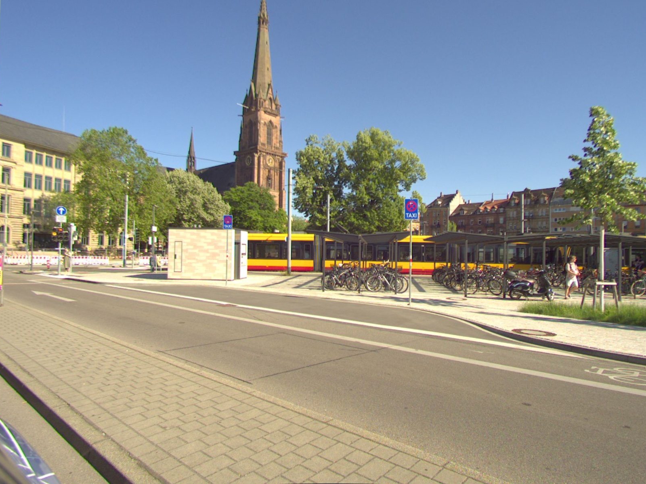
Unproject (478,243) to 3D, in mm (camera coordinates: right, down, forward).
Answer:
(7894, 71, 20232)

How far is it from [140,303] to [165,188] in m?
58.3

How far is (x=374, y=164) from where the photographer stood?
5705cm

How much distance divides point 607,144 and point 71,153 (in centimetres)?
7222

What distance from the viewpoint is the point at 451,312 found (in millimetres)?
10780

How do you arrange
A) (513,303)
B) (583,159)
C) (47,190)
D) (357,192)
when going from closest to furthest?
(583,159) → (513,303) → (357,192) → (47,190)

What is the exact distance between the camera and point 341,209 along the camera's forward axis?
62.7 meters

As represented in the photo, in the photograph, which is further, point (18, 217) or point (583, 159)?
point (18, 217)

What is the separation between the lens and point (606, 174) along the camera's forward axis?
10.9 m

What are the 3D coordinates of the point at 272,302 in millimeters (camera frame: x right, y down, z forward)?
(-1668, 1931, 13335)

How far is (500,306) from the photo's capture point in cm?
1369

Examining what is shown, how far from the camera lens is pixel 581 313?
35.3ft

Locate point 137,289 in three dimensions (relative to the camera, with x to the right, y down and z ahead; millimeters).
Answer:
(-8063, 2027, 17721)

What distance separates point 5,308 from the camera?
9.72 m

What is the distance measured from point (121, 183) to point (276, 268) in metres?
41.0

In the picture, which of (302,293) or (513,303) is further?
(302,293)

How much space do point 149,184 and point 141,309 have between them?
194ft

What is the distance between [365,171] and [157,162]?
34.2 m

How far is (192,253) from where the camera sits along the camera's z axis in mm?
22477

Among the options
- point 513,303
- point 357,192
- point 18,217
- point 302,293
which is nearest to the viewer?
point 513,303

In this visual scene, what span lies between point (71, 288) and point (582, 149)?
20565 millimetres

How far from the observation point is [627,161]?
406 inches

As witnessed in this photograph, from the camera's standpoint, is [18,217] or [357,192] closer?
[357,192]
